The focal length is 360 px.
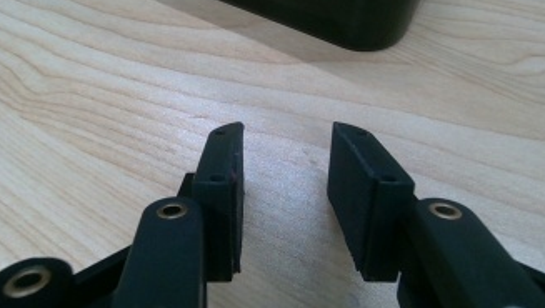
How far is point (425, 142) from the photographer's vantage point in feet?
0.398

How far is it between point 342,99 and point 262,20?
0.164 feet

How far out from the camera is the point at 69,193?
114 mm

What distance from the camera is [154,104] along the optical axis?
0.130m

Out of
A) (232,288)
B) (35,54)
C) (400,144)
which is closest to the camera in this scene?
(232,288)

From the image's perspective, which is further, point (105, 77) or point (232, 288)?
point (105, 77)

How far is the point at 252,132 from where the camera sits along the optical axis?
124mm

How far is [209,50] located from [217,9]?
0.024m

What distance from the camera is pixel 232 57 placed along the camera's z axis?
5.51 inches

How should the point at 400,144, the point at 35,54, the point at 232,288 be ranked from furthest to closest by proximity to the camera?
the point at 35,54, the point at 400,144, the point at 232,288

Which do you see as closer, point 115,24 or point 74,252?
point 74,252

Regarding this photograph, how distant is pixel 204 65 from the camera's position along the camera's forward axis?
0.138 meters

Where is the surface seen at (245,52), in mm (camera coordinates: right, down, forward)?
(-11, -40, 141)

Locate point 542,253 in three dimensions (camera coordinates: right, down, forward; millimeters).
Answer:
(75, 28, 104)

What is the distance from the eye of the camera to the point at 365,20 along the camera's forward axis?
126 millimetres

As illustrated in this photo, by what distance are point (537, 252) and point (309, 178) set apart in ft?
0.217

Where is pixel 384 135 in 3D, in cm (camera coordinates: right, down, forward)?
(3.7, -0.6, 12.3)

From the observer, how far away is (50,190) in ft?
0.373

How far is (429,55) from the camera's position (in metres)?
0.139

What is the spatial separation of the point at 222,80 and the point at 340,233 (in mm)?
69

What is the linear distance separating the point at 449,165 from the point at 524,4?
89 millimetres

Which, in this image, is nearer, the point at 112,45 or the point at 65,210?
the point at 65,210

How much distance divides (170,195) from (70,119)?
50 millimetres
